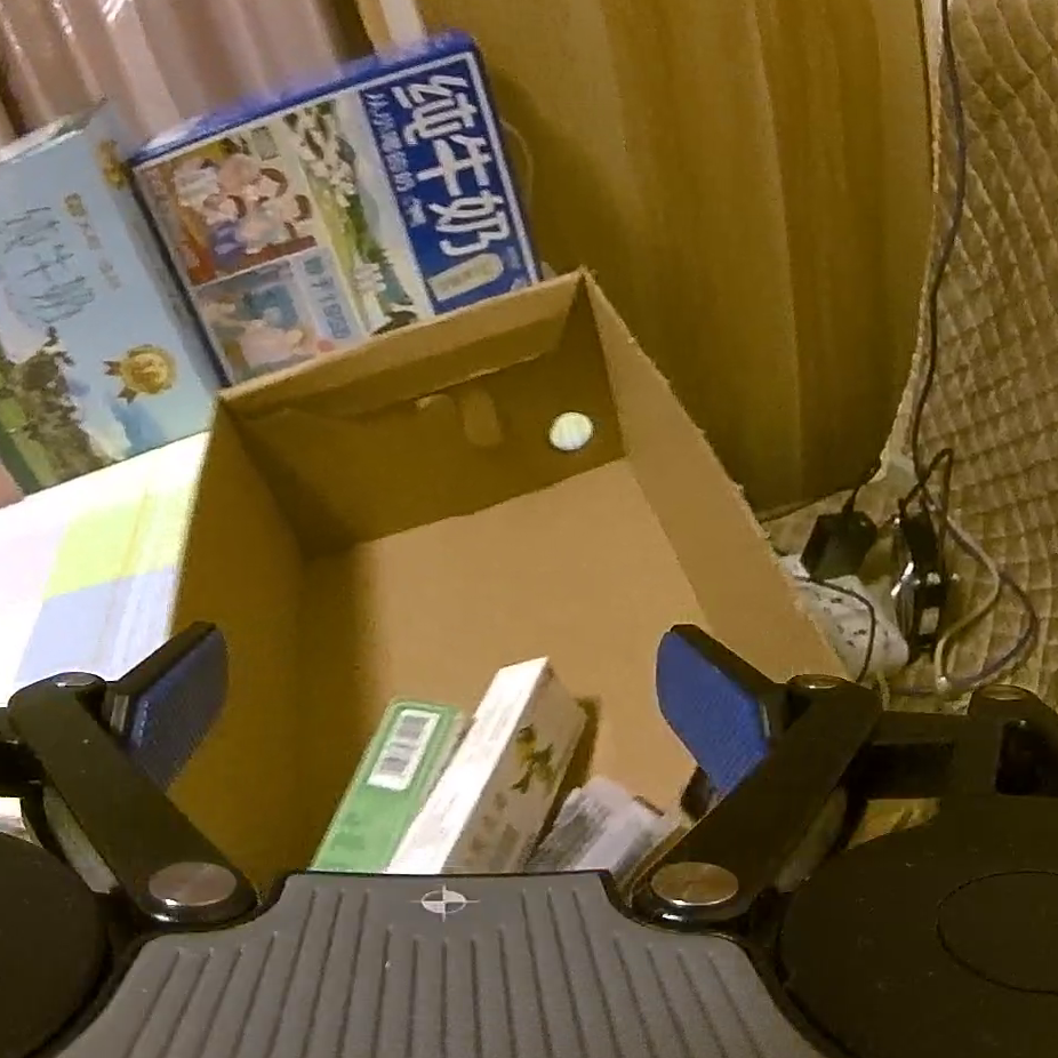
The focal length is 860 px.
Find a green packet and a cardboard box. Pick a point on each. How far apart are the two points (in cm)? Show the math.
Green packet: pixel (416, 738), depth ~ 33.0 cm
Cardboard box: pixel (320, 217), depth ~ 64.6 cm
Gap in the image plane ~ 30.3 cm
Depth gap = 64.6 - 33.0 = 31.6 cm
Straight-line distance = sqrt(gap in the image plane**2 + depth gap**2) = sqrt(30.3**2 + 31.6**2) = 43.8 cm
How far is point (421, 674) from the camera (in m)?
0.43
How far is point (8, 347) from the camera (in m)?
0.62
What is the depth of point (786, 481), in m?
0.99
